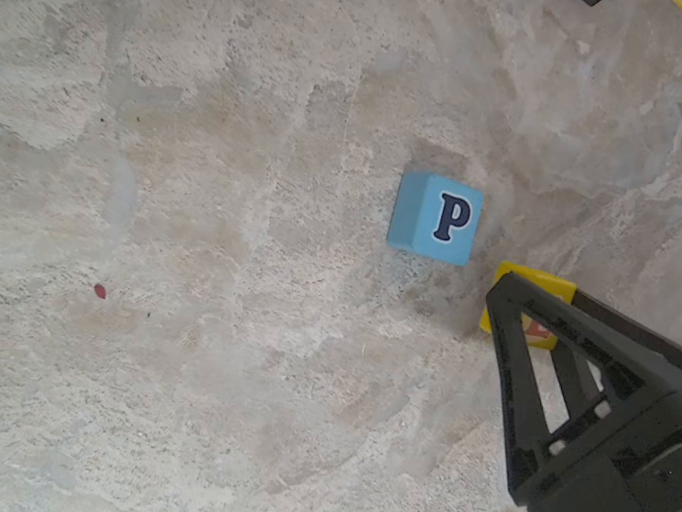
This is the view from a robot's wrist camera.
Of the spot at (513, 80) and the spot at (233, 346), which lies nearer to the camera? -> The spot at (233, 346)
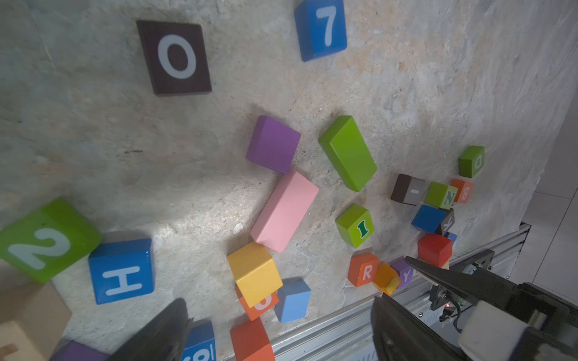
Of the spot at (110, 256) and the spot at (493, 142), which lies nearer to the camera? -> The spot at (110, 256)
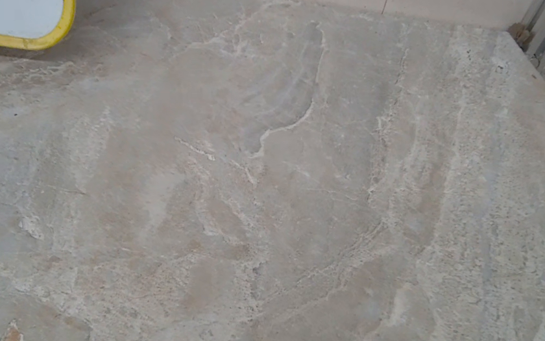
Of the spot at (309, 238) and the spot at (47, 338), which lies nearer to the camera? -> The spot at (47, 338)
